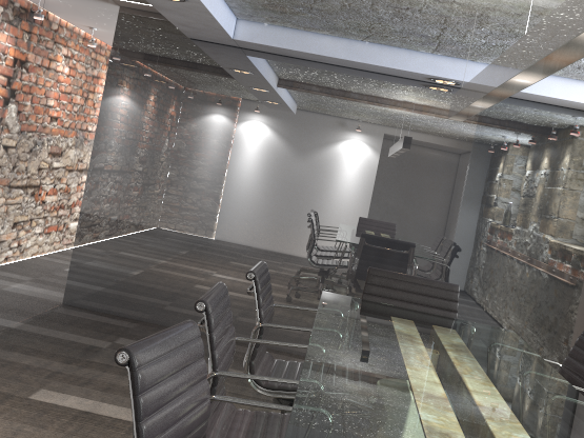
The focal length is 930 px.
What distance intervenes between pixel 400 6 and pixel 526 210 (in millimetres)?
2236

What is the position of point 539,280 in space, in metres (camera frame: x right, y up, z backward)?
(1.66, -0.41, -6.36)

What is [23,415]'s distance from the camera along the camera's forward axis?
13.1 feet

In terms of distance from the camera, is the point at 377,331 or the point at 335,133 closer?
the point at 377,331

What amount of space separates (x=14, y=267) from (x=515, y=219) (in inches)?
129

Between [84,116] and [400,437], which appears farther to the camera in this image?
[84,116]

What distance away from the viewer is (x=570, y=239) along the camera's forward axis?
6335 mm

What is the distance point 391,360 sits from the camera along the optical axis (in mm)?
3044

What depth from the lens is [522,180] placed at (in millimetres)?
6339

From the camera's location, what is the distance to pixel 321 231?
6465 millimetres

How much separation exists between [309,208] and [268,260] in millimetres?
458

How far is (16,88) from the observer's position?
488 cm

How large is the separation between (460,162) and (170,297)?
2.21 m

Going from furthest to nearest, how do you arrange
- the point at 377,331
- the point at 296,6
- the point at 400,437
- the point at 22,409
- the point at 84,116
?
the point at 84,116, the point at 296,6, the point at 22,409, the point at 377,331, the point at 400,437

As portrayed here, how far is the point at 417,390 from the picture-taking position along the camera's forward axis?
267 centimetres

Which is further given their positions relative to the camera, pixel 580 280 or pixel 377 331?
pixel 580 280

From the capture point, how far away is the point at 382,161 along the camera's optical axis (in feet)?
21.1

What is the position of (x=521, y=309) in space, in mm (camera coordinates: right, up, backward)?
(1540, -602, -6375)

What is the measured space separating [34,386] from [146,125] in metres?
2.54

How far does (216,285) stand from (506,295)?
378 centimetres

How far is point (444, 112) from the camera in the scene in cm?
638

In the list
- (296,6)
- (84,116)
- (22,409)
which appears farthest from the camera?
(84,116)

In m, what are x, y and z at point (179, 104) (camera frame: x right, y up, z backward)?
(-0.79, 0.80, -6.49)
